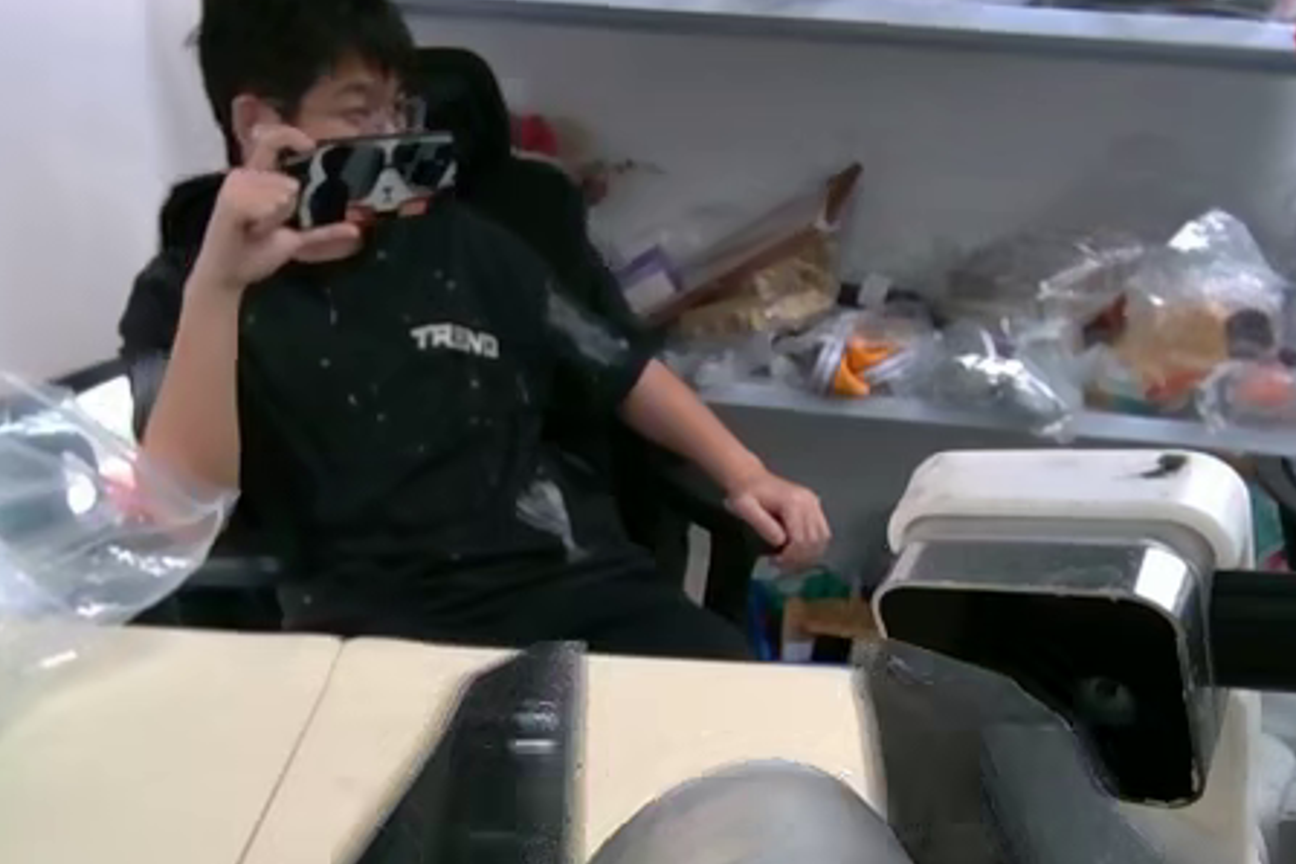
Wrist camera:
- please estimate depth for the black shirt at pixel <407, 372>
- Somewhere near 100.8 centimetres.
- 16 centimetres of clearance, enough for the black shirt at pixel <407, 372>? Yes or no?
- no
